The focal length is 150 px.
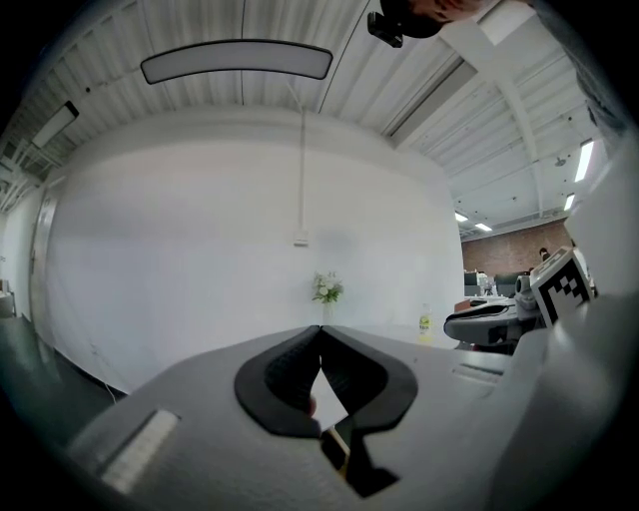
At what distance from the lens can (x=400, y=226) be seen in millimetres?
1137

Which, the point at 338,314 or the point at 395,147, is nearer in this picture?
the point at 338,314

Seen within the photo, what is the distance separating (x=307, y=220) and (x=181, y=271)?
818 millimetres

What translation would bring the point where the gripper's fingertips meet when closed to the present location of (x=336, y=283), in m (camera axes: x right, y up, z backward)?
(0.089, -0.096, -0.660)

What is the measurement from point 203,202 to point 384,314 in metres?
1.415

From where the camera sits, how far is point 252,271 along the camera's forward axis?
0.800 m

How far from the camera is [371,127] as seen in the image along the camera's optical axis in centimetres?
125.6

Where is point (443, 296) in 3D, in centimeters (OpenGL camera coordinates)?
(121.0, -40.3, -118.0)

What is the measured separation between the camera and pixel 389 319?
38.68 inches

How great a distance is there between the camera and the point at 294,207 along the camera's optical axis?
91.8cm

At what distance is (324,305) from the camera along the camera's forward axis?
0.788 metres

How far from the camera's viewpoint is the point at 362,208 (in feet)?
3.466

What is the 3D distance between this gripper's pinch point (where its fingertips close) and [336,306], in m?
0.840

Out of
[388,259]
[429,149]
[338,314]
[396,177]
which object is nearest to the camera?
[338,314]

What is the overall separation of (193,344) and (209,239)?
0.629 meters

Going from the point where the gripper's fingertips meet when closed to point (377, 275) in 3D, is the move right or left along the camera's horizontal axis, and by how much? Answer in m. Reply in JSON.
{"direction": "right", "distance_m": 0.409}

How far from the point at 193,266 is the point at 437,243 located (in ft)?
6.466

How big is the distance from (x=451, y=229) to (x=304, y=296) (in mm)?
1774

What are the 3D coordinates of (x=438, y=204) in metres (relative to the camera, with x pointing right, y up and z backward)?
(1.342, 0.572, -1.370)

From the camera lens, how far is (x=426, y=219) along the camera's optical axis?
1255 millimetres

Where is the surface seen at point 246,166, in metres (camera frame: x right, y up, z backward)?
(-0.484, 0.599, -0.869)

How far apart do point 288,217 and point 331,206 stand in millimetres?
309

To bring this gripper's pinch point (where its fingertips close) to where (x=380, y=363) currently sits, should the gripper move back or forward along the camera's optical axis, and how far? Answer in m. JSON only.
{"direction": "back", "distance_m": 0.052}

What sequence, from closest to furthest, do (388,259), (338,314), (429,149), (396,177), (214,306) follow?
(214,306) → (338,314) → (388,259) → (396,177) → (429,149)

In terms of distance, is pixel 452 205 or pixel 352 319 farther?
pixel 452 205

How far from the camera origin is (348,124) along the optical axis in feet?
3.911
